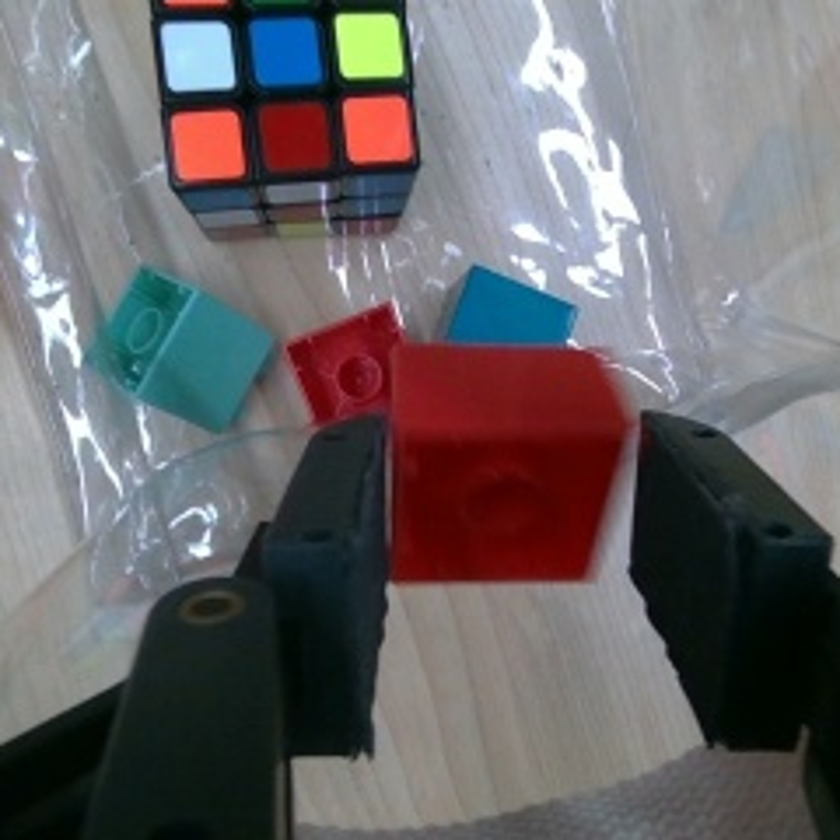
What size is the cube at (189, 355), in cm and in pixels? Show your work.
Actual size ≈ 4.1 cm
Opposite edges: (113, 312), (247, 388)
Size in the image = √((247 − 113)² + (388 − 312)²) = 154 px
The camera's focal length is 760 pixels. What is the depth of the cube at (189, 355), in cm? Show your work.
Distance from the camera = focal length × actual size / size in the image = 760 × 4.1 / 154 = 20.2 cm
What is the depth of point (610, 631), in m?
0.24
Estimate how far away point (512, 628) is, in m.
0.24
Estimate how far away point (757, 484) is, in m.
0.08
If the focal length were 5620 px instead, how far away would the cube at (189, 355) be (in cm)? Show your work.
Distance from the camera = focal length × actual size / size in the image = 5620 × 4.1 / 154 = 149.6 cm
